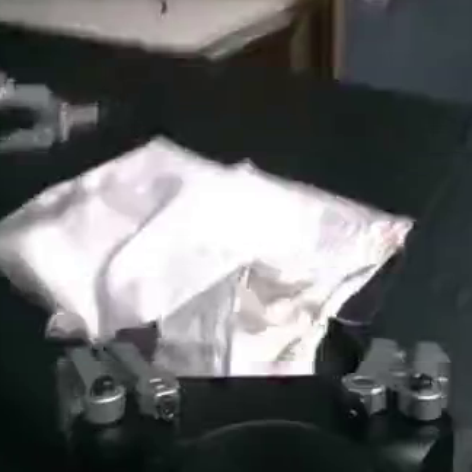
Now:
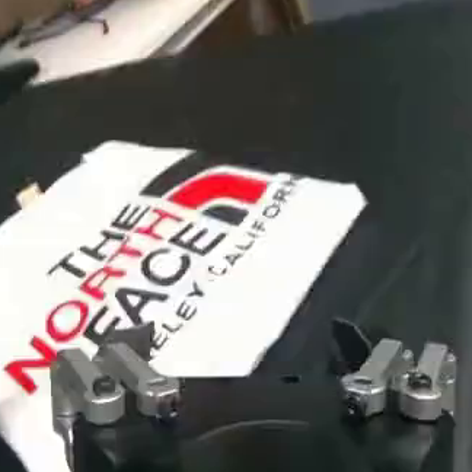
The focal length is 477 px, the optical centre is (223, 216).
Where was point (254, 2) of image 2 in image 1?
[298, 36]
